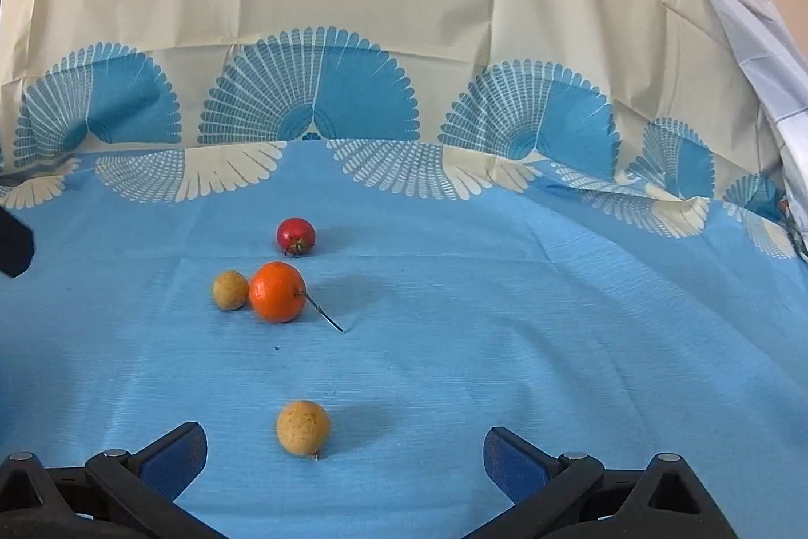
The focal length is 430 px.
Q: For a person standing where the camera is and facing the same way, which hand, left or right, is farther from the tan fruit near (x=231, y=289)?
1: left
2: right
A: 2: right
Q: Cutting the print down the middle and keeping only the right piece, would you still have most of the tan fruit near (x=231, y=289)?
1: yes
2: no
A: 2: no
